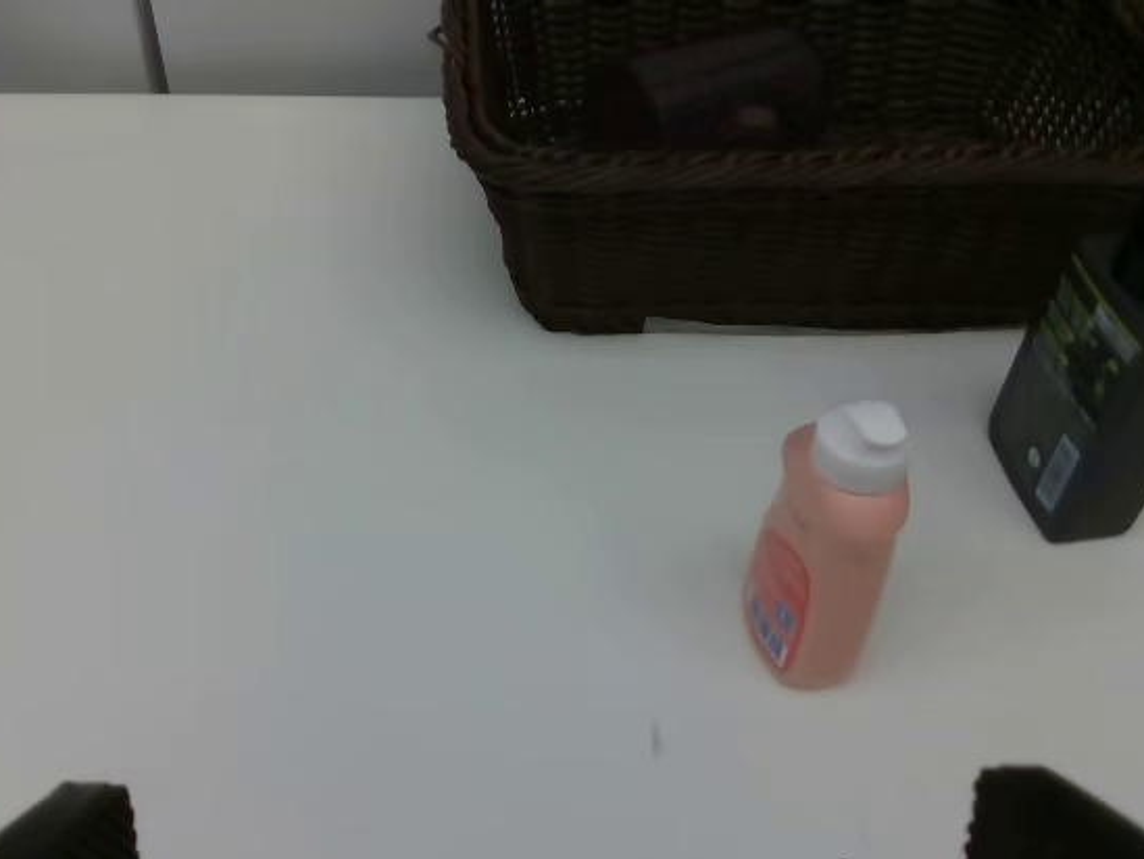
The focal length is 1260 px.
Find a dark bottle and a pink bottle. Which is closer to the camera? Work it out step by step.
Dark bottle: pixel (1080, 418), depth ≈ 45.1 cm
Pink bottle: pixel (822, 557), depth ≈ 39.3 cm
Depths: 39.3 < 45.1
Closer to the camera: pink bottle
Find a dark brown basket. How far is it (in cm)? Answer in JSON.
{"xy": [1001, 130], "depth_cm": 66.0}
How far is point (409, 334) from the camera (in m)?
0.56
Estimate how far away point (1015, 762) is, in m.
0.42
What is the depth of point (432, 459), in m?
0.51
